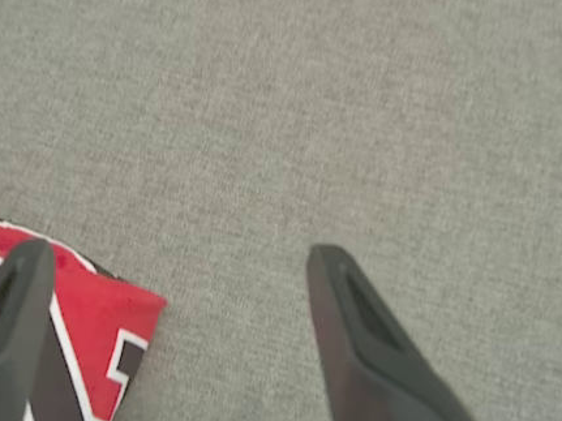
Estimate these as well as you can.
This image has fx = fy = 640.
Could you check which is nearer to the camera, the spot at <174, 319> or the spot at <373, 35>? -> spot at <174, 319>
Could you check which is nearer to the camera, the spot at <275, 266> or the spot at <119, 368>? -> spot at <119, 368>
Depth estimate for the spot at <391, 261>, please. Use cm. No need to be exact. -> 22
